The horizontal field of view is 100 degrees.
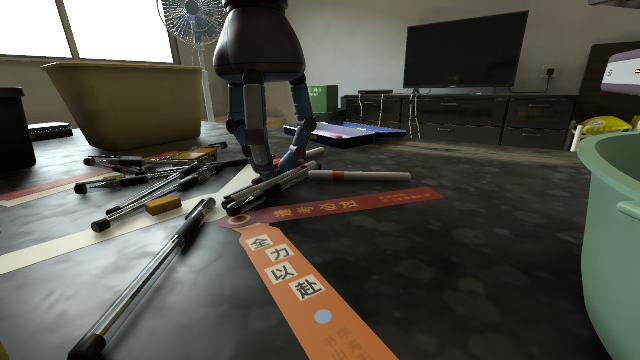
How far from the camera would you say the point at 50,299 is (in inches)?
5.45

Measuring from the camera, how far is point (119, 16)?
250.9 cm

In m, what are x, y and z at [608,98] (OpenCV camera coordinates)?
(1.735, -0.490, 1.613)

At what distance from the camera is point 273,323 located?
0.121 meters

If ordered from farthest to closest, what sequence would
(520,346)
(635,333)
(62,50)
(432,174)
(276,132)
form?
(62,50) > (276,132) > (432,174) > (520,346) > (635,333)

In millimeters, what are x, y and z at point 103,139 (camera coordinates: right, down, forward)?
(-359, -67, 445)

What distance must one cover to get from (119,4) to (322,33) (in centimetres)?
190.4

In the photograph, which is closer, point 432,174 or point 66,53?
point 432,174

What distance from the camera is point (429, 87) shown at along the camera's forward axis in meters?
2.030

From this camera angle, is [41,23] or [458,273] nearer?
[458,273]

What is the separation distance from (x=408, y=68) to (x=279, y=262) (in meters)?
2.231

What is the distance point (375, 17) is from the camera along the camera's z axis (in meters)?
2.262

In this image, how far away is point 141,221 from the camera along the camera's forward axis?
0.710ft

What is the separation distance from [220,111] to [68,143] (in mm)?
3135

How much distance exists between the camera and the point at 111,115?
17.15 inches

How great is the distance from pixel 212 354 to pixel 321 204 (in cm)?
14.6

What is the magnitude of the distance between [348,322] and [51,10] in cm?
327.4

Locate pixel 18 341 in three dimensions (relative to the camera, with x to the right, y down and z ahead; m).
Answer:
(-0.130, 0.070, 0.116)

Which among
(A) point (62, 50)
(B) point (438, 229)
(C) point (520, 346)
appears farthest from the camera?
(A) point (62, 50)

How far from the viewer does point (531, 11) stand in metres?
1.738

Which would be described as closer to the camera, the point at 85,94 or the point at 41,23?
the point at 85,94

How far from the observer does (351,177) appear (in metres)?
0.287

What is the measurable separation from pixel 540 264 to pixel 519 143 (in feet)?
6.393
